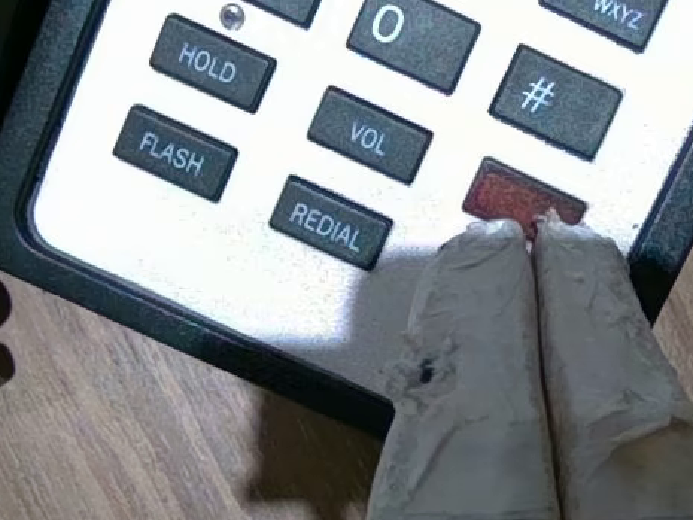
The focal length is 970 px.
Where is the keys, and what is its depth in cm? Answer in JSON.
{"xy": [407, 6], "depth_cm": 12.2}
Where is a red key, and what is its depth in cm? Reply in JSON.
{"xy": [522, 192], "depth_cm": 12.7}
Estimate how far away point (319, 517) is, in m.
0.161
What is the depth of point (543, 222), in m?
0.125
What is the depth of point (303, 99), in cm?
12.4
